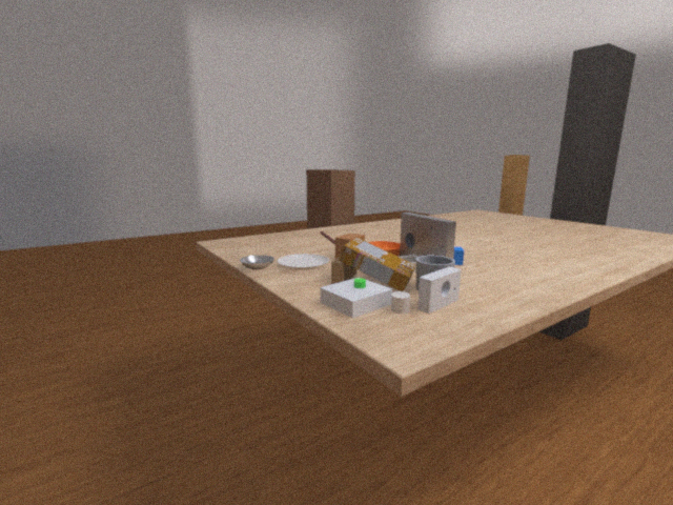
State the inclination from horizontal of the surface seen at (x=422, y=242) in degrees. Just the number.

90

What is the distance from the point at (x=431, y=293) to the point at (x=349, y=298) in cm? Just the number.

14.9

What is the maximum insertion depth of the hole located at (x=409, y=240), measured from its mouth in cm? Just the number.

1.7

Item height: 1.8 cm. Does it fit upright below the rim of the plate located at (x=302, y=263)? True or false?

false

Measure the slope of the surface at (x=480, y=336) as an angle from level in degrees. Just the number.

1

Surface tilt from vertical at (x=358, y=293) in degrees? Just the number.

88

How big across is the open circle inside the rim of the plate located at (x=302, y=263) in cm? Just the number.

13.3

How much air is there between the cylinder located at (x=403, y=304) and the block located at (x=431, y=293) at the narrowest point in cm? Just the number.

1.7

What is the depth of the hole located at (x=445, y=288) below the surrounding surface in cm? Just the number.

1.2

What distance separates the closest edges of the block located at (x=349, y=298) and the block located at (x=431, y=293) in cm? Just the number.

5.2

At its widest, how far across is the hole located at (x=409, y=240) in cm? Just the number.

4.3

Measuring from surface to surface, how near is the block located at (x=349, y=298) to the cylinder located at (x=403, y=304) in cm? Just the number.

1.3

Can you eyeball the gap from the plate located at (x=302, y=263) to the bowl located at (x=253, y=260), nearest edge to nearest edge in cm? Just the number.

1.1

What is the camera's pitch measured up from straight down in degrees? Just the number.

76

